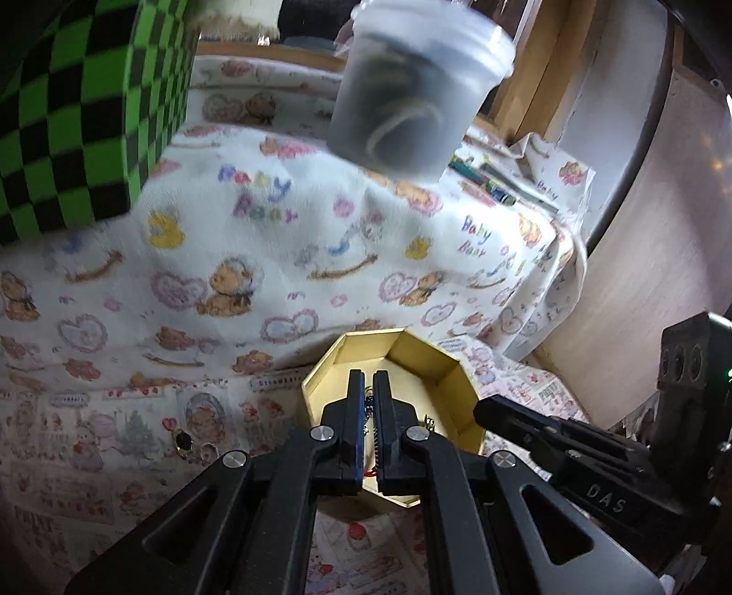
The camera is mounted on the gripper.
- pixel column 201, row 357 vs pixel column 455, row 428, which is further away
- Pixel column 455, row 428, I'd say.
- How far is pixel column 374, row 532 from where the picture was taken? Answer in inches.
- It's 5.2 inches away.
- Please estimate how far pixel column 402, row 263 lies from pixel column 238, row 442. Answer in inches.
- Looks like 6.1 inches.
- From the camera's point of view, which is nearer: pixel column 464, row 429 or pixel column 238, row 442?
- Pixel column 238, row 442 sits closer.
- depth from camera for pixel column 551, row 354
Answer in inches.
- About 13.4 inches.
- Is pixel column 402, row 263 less than 2.8 inches from the camera? (Y/N)
- N
- How far is pixel column 374, row 532 from pixel column 455, row 428? Answer in inches.
- Around 4.1 inches.
